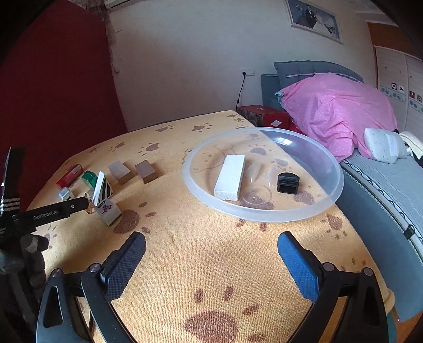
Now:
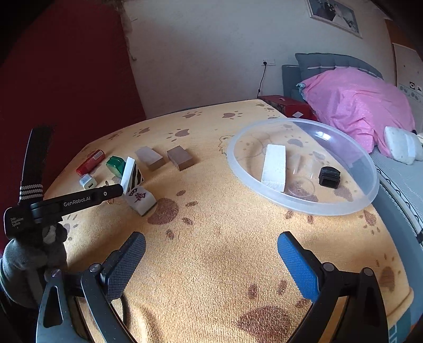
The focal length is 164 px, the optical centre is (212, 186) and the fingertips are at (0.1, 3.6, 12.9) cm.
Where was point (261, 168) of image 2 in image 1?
[216, 179]
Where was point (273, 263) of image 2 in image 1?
[220, 269]
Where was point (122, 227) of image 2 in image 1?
[92, 236]
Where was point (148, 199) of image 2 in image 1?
[114, 211]
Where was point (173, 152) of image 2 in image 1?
[140, 166]
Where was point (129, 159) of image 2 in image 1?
[100, 173]
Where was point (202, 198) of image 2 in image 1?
[160, 209]
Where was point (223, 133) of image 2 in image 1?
[189, 146]
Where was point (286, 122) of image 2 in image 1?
[253, 131]
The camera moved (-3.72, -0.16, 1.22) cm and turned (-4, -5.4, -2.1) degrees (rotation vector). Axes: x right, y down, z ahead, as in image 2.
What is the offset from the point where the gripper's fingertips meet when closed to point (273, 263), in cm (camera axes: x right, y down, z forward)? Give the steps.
Match in image 1: (220, 269)
Lens distortion: too large to triangulate
Estimated depth ≈ 12.8 cm
Right of the camera ≈ 5.5 cm
Down from the camera ≈ 7.0 cm
From the fingertips = (right, down, depth) - fingertips = (5.5, 7.0, 12.8) - (0.1, 3.6, 12.9) = (5.4, 3.4, -0.1) cm
Between the fingers? no
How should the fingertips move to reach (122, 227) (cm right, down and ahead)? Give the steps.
Match in image 1: (92, 236)
Lens distortion: too large to triangulate
Estimated depth ≈ 18.8 cm
Right of the camera ≈ -12.0 cm
Down from the camera ≈ 5.4 cm
From the fingertips = (right, down, depth) - fingertips = (-12.0, 5.4, 18.8) - (0.1, 3.6, 12.9) = (-12.1, 1.8, 5.9) cm
Between the fingers? no
